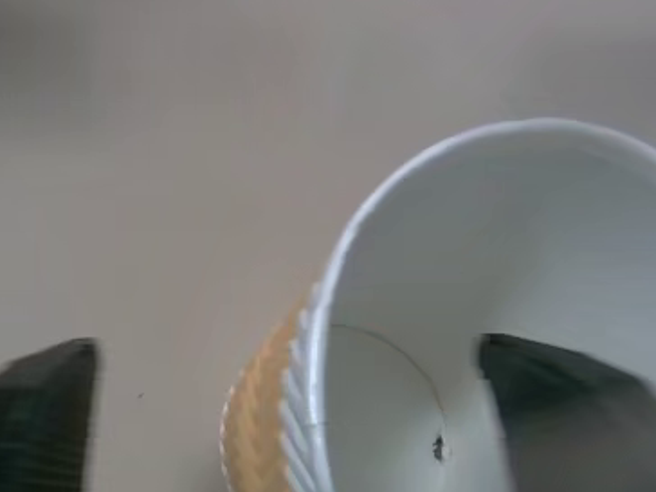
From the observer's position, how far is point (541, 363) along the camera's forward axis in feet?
0.30

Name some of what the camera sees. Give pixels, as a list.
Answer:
- cup (397, 420)

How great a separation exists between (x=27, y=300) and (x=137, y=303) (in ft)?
0.08

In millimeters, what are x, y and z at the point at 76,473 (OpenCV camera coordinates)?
(-31, 28, 82)

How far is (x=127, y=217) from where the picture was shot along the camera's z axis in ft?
0.54

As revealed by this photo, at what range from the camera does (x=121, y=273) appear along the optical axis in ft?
0.53

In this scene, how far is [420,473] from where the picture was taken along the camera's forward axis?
0.16 meters

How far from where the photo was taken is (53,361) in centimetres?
8.4

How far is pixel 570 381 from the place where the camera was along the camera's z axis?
84 millimetres

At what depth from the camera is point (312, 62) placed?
0.661 ft

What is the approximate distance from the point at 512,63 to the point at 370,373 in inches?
4.71

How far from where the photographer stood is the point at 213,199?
0.578 ft

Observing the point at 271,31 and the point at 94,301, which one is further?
the point at 271,31

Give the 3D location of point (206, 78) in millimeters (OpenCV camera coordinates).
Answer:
(-32, -44, 187)

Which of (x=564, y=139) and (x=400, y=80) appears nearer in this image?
(x=564, y=139)

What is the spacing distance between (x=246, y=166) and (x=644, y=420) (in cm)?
12.5

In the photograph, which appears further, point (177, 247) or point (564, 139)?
point (177, 247)
